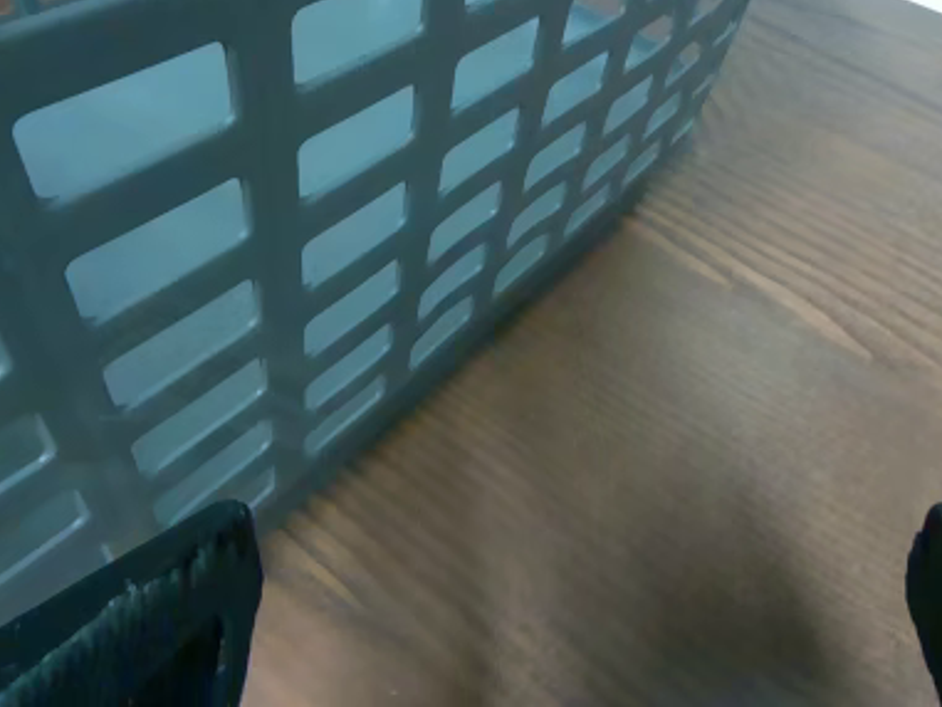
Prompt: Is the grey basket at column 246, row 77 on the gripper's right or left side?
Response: To line up with the grey basket, the gripper must shift left.

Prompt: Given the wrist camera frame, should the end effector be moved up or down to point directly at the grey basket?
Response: For pointing at the grey basket, the required shift in the wrist image is up.

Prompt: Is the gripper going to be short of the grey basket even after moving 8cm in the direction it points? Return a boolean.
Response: false

